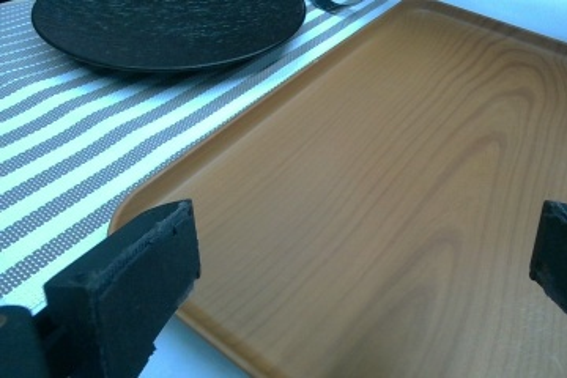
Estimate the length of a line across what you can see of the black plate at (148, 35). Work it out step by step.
Actual size ≈ 17.5 cm
Edge pixels: (40, 36), (292, 36)
Size in the image = 292 - 40 = 252 px
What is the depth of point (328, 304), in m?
0.153
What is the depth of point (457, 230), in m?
0.185
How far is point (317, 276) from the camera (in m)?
0.161
